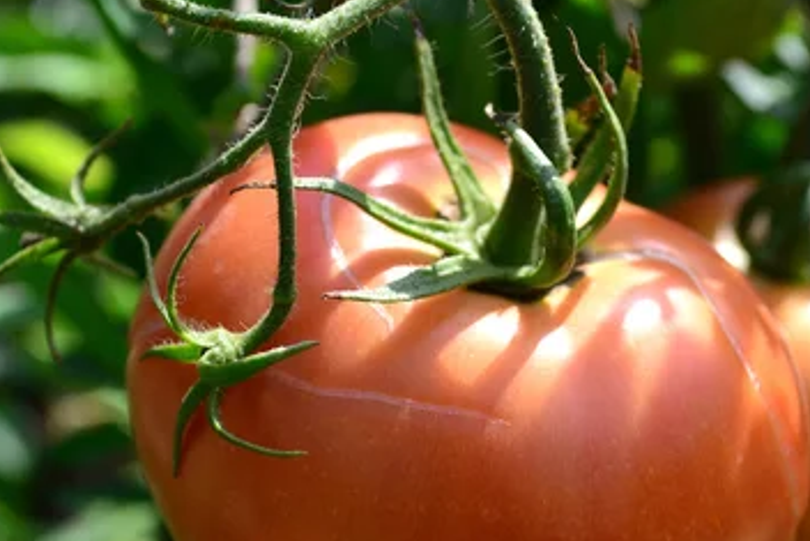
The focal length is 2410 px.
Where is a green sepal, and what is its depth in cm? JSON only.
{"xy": [378, 212], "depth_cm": 30.5}
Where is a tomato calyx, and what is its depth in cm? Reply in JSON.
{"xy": [528, 208], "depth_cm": 30.9}
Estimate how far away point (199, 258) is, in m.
0.317
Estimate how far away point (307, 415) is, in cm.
30.2
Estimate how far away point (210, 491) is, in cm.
31.2
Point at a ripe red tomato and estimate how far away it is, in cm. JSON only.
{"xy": [475, 454], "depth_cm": 30.0}
